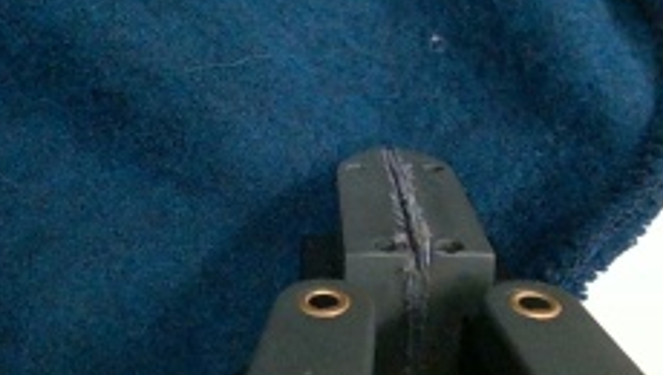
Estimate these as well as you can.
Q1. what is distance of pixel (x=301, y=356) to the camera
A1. 6.3 cm

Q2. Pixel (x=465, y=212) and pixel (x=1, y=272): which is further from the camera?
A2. pixel (x=1, y=272)

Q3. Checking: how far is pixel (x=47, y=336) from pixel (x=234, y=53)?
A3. 6.5 cm

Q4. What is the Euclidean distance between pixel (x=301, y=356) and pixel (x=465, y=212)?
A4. 3.5 cm

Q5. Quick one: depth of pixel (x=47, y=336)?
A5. 11.9 cm

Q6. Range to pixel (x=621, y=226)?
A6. 10.6 cm

